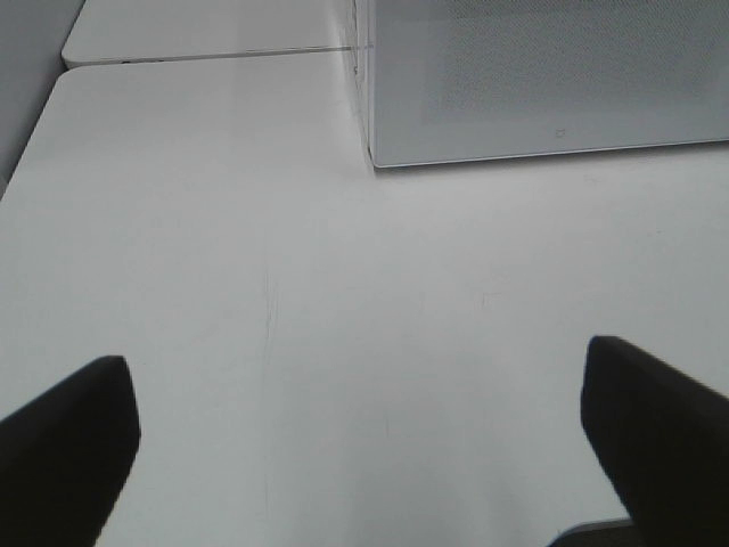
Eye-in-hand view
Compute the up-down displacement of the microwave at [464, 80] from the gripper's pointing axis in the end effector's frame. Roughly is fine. Up: 37mm
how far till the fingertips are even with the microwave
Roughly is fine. 380mm
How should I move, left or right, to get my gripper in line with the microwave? Right
